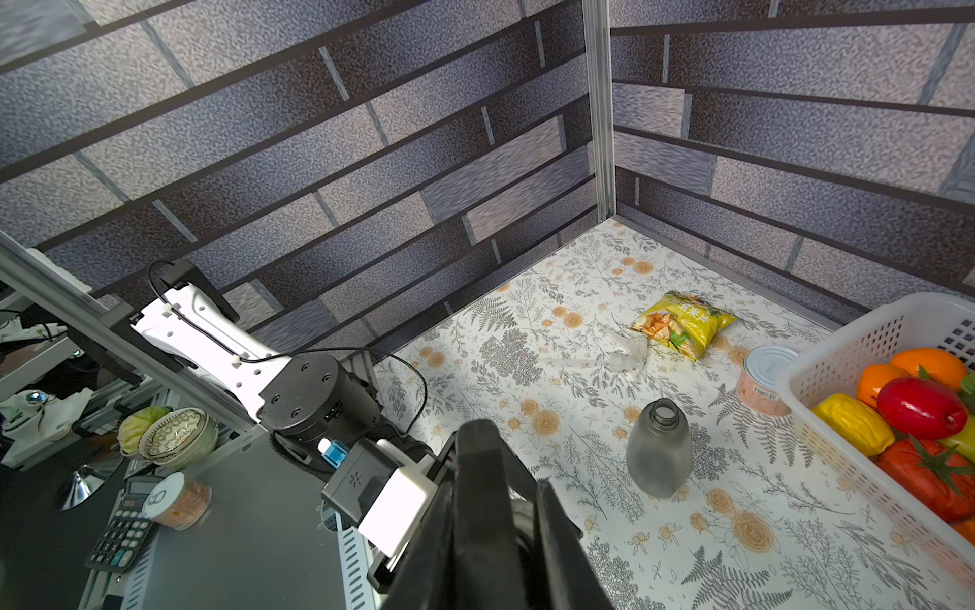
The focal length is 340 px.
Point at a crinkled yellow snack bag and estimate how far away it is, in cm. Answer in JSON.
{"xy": [682, 323], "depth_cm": 58.9}
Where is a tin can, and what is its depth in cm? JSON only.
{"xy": [767, 361], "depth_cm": 48.7}
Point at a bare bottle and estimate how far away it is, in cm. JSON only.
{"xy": [658, 448], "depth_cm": 39.9}
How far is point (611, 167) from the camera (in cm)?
87.0
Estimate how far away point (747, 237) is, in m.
0.65
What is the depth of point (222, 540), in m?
0.60
